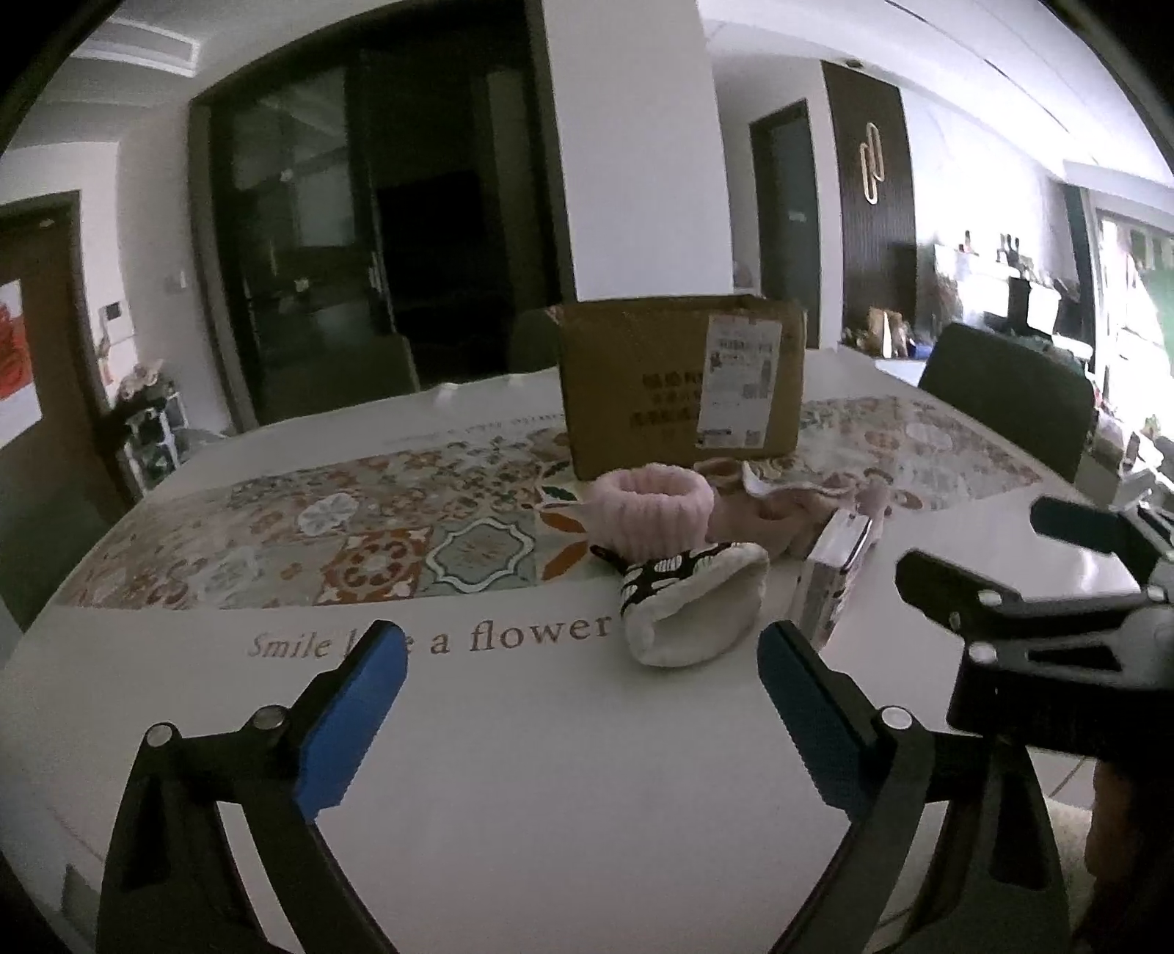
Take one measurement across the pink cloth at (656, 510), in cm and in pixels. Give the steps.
Real size ≈ 9.0 cm
Endpoints: (587, 525), (714, 499)
Size in the image = √((714 - 587)² + (525 - 499)²) = 130 px
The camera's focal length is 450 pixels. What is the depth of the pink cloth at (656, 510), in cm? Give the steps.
Depth = focal length × real size / size in the image = 450 × 9.0 / 130 = 31.2 cm
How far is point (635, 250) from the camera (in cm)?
143.2
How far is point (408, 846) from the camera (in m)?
0.153
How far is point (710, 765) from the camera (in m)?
0.183
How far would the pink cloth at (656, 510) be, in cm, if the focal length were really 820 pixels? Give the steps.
Depth = focal length × real size / size in the image = 820 × 9.0 / 130 = 56.8 cm
